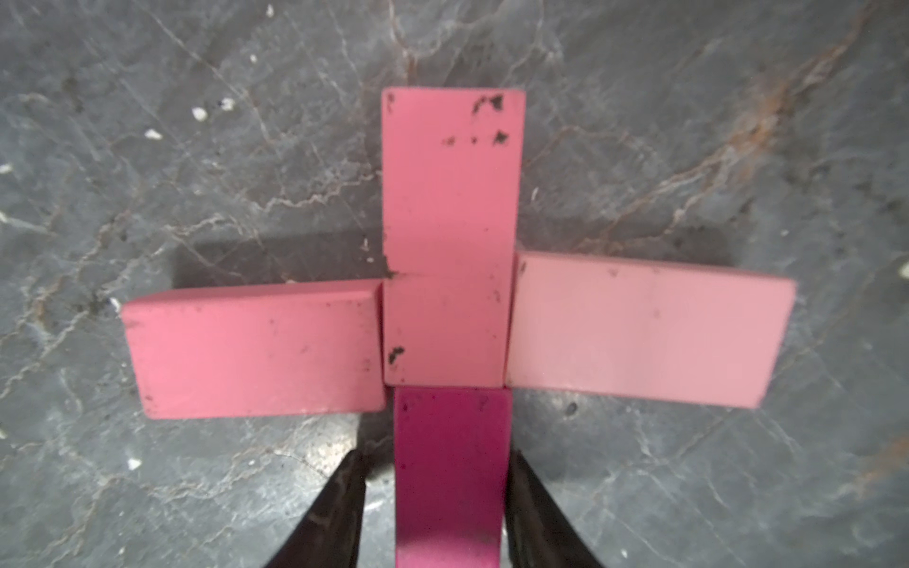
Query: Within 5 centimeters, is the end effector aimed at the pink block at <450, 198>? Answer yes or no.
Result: No.
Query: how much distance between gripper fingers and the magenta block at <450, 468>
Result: The fingertips are 2 centimeters from the magenta block at <450, 468>.
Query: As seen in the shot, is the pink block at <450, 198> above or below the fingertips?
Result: In the shot, the pink block at <450, 198> is above the fingertips.
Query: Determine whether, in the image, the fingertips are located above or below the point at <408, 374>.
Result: The fingertips appear below the point at <408, 374> in the image.
